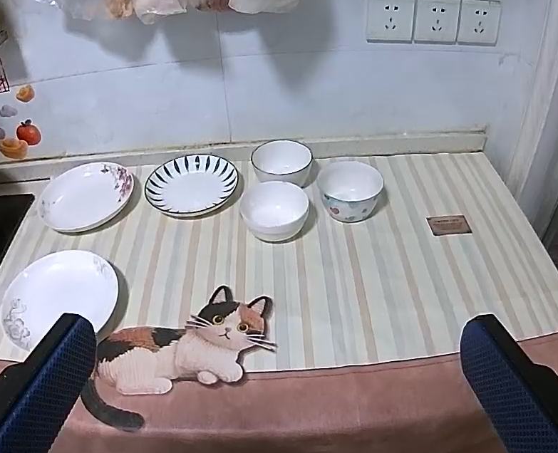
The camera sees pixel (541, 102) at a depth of 747 mm.
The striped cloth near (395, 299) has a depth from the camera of 690 mm.
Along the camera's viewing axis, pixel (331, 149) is 960 mm out.
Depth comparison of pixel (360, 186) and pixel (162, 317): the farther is pixel (360, 186).
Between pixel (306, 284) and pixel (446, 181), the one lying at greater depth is pixel (446, 181).
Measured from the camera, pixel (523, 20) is 748 mm away.
